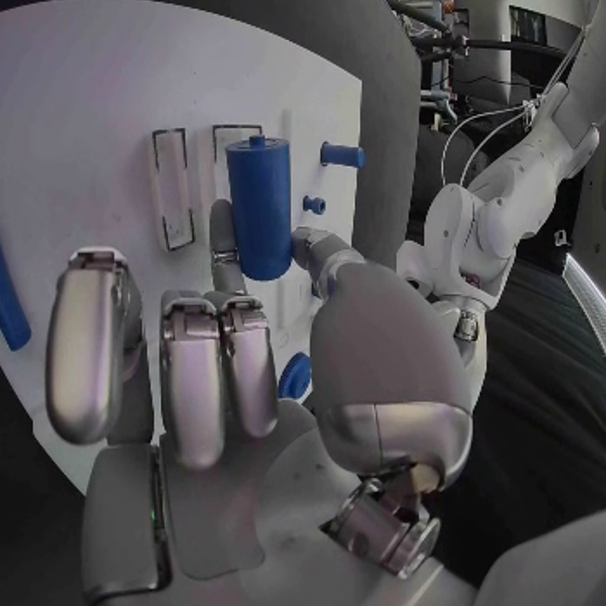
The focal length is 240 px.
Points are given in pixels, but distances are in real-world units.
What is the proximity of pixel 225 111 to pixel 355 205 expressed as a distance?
242mm

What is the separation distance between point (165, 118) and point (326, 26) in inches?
7.95

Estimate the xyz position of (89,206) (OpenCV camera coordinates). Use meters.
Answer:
(-0.108, -0.036, 0.080)

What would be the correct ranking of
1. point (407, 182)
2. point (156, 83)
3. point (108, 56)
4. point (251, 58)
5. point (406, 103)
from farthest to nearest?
point (407, 182), point (406, 103), point (251, 58), point (156, 83), point (108, 56)

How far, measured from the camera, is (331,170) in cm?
23.6

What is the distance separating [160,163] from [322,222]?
18.4 centimetres

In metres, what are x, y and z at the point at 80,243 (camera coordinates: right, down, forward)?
(-0.114, -0.021, 0.081)

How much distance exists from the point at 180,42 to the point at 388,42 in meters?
0.40

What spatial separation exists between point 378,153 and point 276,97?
263 millimetres

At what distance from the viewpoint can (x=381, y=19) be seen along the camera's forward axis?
256 mm

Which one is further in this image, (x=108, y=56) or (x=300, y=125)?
(x=300, y=125)

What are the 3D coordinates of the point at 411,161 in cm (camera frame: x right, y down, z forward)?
(30.6, -30.0, 55.0)

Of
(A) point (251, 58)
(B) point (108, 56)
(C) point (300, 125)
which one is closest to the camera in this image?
(B) point (108, 56)

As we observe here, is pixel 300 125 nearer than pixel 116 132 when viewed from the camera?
No

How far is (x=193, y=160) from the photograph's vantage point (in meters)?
0.12

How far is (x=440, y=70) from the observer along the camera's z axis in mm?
1015

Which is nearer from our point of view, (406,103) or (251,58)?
(251,58)

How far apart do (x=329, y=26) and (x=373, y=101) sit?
5.66 inches

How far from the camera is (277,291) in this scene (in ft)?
0.75

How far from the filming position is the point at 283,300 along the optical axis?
0.23 m

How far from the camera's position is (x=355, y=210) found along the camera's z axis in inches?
13.07

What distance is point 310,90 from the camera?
179 millimetres

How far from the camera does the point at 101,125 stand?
0.07 m
